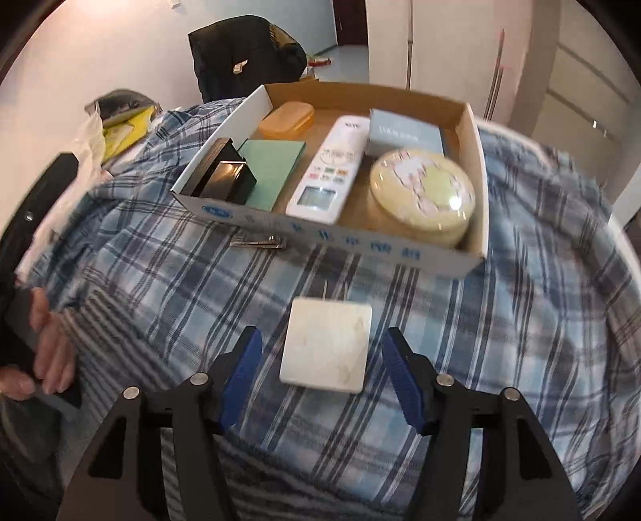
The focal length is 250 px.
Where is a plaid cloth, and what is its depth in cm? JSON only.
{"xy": [154, 284], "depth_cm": 18.2}
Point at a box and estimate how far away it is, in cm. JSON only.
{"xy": [332, 100], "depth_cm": 23.4}
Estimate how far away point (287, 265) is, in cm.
17.6
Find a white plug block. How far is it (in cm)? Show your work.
Pixel: (328, 333)
Endpoints: (285, 339), (367, 349)
Span in the image = sqrt((367 - 285)^2 + (349 - 339)^2) = 83 px
Actual span ≈ 4.6 cm
Depth = focal length * actual span / span in the image = 250 * 4.6 / 83 = 13.9 cm
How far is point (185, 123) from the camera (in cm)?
29.9
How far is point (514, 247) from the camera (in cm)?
14.6
